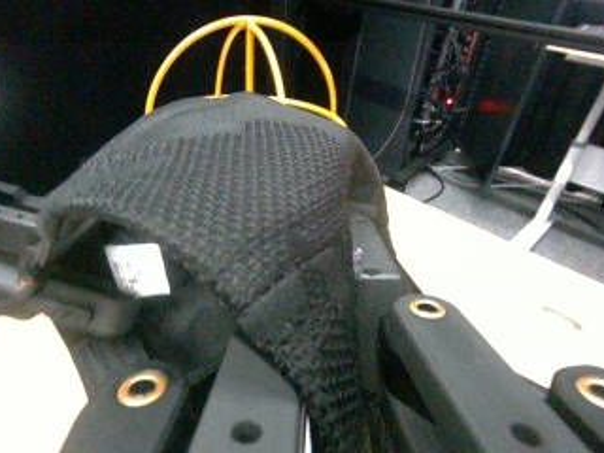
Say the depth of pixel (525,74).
1512 mm
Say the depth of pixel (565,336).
423 mm
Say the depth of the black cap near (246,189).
74 mm
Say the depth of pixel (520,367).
385 mm
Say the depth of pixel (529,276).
499 mm
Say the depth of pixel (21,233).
195 mm
